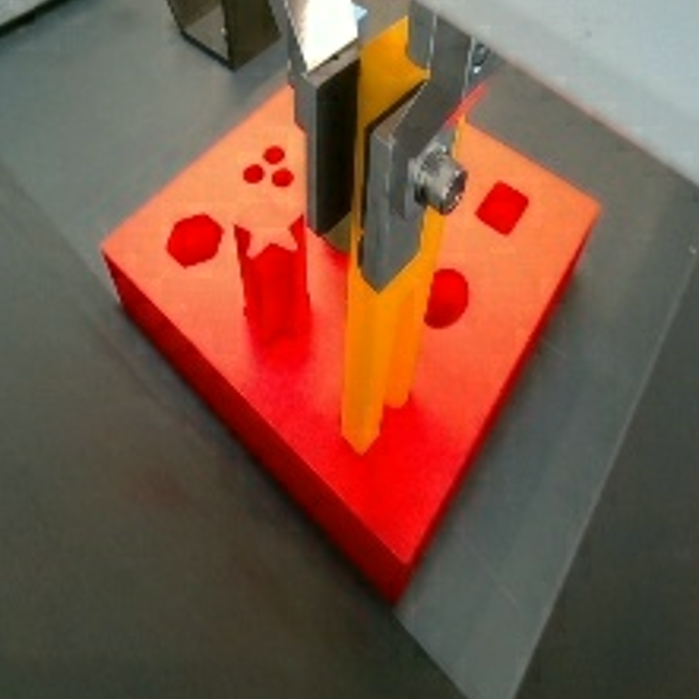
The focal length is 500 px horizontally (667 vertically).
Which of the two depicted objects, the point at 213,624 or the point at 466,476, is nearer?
the point at 213,624

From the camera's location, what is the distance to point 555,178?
0.337 meters

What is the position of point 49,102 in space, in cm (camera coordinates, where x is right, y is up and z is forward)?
(-28.4, 17.5, 44.8)

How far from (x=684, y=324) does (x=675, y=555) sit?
17.2cm

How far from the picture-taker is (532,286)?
29.2 centimetres

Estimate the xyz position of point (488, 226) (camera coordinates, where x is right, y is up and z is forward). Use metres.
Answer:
(0.097, 0.065, 0.347)

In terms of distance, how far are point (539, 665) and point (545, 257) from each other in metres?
0.169

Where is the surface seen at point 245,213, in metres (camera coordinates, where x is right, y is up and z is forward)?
(-0.051, 0.050, 0.240)

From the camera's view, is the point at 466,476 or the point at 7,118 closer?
the point at 466,476

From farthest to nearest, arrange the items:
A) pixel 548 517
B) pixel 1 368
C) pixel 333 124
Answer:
pixel 548 517
pixel 1 368
pixel 333 124

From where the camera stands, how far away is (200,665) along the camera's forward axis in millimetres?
159

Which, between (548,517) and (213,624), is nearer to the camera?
(213,624)

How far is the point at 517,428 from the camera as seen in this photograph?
1.003ft

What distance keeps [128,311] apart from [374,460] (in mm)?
192

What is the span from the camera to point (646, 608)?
7.87 inches

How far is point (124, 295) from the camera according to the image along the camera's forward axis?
31.3 cm

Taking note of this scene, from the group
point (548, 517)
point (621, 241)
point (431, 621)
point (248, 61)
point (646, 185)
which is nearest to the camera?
point (431, 621)

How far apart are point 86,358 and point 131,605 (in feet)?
0.430

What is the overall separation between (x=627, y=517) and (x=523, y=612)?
6.3 cm

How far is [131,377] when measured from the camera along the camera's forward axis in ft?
0.879

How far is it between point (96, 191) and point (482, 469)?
13.28 inches

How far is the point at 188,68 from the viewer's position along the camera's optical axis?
0.478m

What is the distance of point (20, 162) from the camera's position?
16.09 inches
